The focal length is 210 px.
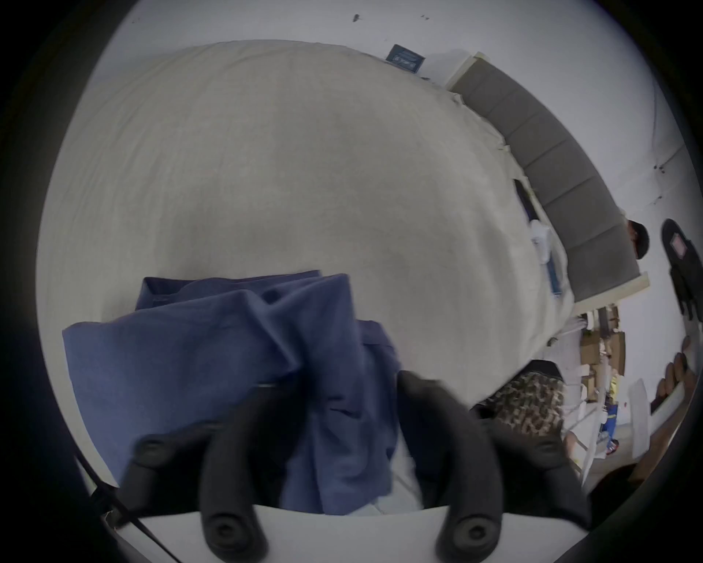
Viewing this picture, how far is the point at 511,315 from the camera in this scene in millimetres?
272

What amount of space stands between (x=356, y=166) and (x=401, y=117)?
0.733ft

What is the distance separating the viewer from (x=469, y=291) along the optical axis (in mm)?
237

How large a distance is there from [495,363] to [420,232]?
0.691 ft

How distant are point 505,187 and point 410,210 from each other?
1.350 ft

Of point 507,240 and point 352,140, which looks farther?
point 507,240

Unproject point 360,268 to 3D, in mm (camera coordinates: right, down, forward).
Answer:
(7, -12, 185)

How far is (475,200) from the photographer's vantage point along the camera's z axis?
0.313m

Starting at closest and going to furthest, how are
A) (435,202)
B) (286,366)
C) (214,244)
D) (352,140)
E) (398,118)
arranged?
(286,366) → (214,244) → (352,140) → (435,202) → (398,118)

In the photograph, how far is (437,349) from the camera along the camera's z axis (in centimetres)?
19.6

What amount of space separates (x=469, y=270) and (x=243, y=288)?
0.857 ft

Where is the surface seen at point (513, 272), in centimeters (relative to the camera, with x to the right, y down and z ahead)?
(29.9, -1.9, 30.9)

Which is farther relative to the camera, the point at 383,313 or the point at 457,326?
the point at 457,326

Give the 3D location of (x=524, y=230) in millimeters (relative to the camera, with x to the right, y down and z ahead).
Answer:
(430, -130, 392)

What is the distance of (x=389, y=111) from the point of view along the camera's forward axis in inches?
11.97

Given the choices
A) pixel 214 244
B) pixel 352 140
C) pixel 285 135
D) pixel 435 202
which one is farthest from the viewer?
pixel 435 202

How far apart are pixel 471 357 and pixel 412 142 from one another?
33.7cm

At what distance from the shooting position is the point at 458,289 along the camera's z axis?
0.751 feet

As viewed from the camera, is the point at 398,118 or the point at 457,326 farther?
the point at 398,118

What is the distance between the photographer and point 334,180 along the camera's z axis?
201 millimetres

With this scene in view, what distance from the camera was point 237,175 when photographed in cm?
16.1

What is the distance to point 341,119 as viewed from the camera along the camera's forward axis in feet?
0.790

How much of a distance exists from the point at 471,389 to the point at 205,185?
0.362m
